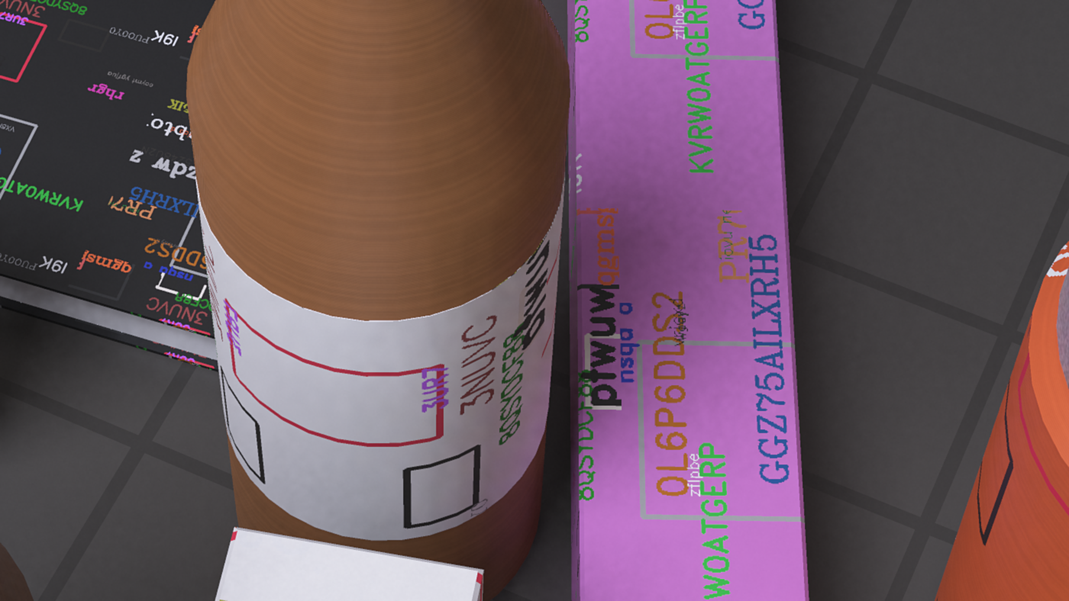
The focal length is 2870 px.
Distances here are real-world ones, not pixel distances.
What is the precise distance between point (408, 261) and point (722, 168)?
5.62 inches

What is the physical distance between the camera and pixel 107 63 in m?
0.602

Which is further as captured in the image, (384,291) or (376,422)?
(376,422)

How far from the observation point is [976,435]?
57.7 cm

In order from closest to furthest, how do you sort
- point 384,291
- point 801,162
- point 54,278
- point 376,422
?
point 384,291, point 376,422, point 54,278, point 801,162

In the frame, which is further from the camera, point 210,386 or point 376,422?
point 210,386

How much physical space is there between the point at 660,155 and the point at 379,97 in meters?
0.160

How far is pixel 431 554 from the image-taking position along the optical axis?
52.3cm

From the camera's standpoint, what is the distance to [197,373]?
1.899ft

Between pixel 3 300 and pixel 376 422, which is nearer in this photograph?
pixel 376 422

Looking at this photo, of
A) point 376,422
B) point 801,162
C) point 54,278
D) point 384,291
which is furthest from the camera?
point 801,162

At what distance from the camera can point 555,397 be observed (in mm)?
579

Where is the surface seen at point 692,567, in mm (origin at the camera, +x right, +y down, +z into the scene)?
(29, 48, 520)

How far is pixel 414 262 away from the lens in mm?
439

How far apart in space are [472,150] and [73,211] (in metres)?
0.176

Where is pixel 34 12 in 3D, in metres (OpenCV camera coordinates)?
(-0.106, -0.061, 0.609)

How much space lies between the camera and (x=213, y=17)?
0.437 meters

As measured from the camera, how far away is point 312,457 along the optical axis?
0.494 metres

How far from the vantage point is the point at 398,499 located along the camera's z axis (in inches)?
19.78

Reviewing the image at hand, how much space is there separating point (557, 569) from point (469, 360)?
0.099 m

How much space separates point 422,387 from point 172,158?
0.454ft

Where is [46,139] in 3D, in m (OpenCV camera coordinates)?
(-0.100, -0.033, 0.591)

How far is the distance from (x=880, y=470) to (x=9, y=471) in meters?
0.173
